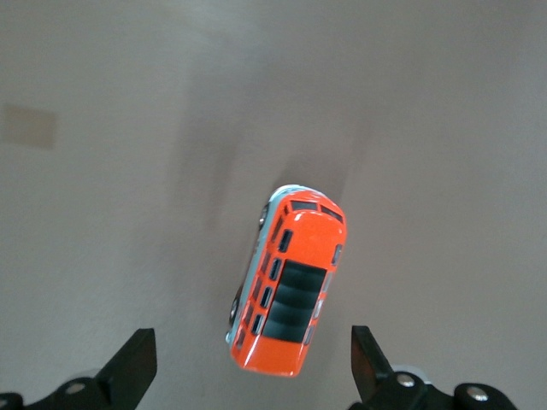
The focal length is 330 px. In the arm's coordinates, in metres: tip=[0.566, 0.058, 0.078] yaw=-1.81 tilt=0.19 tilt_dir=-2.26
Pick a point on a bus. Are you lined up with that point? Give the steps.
Bus: pixel (291, 289)
Going straight down, the gripper lands at: (246, 294)
Error right in the image ≈ 0.025 m
Error up in the image ≈ 0.009 m
Image right, in the arm's axes = (cos(yaw), sin(yaw)) = (cos(-1.81), sin(-1.81)) = (-0.237, -0.972)
Image up, in the arm's axes = (-sin(yaw), cos(yaw)) = (0.972, -0.237)
Move = error right × image right + error up × image up = 0.025 × (-0.237, -0.972) + 0.009 × (0.972, -0.237) = (0.003, -0.026) m
Target = tip + move = (0.566, 0.058) + (0.003, -0.026) = (0.569, 0.032) m
Distance to move = √(0.003² + (-0.026)²) = 0.026 m
Lined up (within 0.02 m)? 0.026 ≥ 0.02, so no
